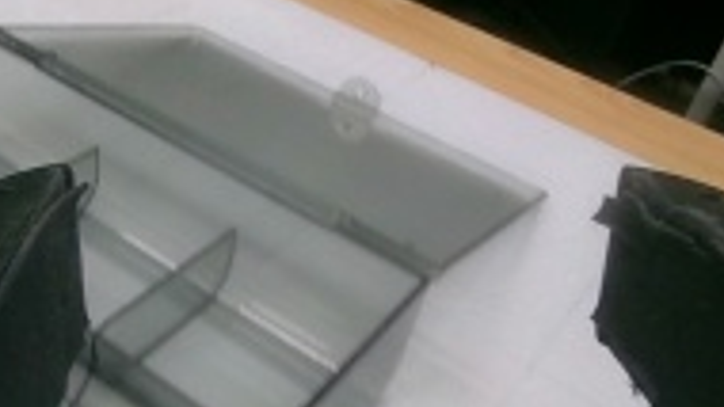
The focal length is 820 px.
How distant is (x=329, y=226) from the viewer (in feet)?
0.749

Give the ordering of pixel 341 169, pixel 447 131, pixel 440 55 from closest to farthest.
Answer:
pixel 341 169
pixel 447 131
pixel 440 55

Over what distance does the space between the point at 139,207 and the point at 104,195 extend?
1.5 centimetres

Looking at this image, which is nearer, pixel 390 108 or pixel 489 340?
pixel 489 340

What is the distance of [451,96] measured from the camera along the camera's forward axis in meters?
0.395

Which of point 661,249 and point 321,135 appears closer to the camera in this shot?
point 661,249

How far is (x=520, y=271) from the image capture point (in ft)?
0.992

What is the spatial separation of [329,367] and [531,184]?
14.2 centimetres

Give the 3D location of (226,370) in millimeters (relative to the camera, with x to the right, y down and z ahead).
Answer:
(-40, 48, 235)

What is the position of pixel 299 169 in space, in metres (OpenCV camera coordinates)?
(-0.026, -0.014, 0.324)

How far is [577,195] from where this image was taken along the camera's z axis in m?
0.349

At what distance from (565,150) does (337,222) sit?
17.6cm

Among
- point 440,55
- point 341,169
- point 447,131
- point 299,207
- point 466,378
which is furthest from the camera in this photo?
point 440,55

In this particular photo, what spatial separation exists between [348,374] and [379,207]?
131mm

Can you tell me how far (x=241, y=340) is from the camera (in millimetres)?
244

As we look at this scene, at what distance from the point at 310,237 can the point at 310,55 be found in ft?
0.614

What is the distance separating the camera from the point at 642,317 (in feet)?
0.307

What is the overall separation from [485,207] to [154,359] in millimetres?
152

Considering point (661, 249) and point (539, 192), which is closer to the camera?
point (661, 249)

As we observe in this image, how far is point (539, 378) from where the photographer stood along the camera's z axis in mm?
262

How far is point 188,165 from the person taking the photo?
247mm

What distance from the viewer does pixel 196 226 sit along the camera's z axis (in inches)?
10.15

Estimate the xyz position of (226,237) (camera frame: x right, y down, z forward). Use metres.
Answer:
(-0.041, 0.010, 0.245)
